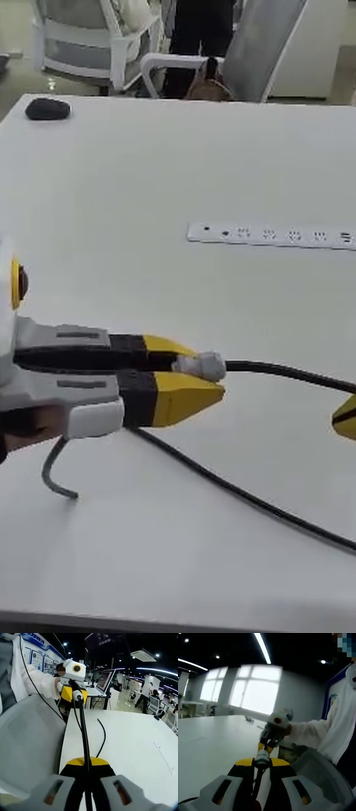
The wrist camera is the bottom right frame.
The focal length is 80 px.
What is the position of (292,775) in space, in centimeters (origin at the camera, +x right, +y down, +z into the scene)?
(2.7, 5.4, 6.3)

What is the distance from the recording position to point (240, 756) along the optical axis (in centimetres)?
43.5

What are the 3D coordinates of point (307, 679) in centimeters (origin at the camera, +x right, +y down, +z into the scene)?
(137.8, -140.2, 205.7)

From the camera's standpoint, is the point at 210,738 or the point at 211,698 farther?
the point at 211,698

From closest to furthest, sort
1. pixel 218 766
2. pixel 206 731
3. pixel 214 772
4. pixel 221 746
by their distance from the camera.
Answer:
pixel 214 772
pixel 218 766
pixel 221 746
pixel 206 731

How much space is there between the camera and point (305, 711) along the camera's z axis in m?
2.21

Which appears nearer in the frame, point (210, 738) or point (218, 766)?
point (218, 766)

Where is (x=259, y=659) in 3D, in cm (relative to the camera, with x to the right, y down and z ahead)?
(-23.3, -231.1, 223.9)

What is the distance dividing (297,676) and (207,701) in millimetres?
3878

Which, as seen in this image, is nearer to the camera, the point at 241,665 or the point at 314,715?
the point at 314,715

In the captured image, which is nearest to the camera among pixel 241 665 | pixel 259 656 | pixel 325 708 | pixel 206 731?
pixel 206 731

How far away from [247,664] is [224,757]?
10.509ft

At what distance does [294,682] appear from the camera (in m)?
2.17

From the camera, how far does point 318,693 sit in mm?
2044

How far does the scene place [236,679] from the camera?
252.2 centimetres

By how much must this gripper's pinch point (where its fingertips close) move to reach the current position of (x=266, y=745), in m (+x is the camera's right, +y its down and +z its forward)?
(0.003, 0.023, 0.146)

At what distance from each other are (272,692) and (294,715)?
3.237 ft

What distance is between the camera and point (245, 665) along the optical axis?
7.858 feet

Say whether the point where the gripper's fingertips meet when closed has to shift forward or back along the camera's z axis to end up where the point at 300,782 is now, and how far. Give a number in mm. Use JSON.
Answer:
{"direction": "back", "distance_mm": 66}

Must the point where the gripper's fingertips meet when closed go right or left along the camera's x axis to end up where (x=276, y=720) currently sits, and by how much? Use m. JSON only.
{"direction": "right", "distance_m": 0.040}

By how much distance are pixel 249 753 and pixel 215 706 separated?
9.276ft

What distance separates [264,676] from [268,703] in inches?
37.70

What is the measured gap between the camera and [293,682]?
85.53 inches

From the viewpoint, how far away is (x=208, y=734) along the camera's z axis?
1.764 ft

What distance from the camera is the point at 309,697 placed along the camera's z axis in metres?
2.13

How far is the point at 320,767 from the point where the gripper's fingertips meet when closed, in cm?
20.4

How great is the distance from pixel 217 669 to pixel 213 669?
382mm
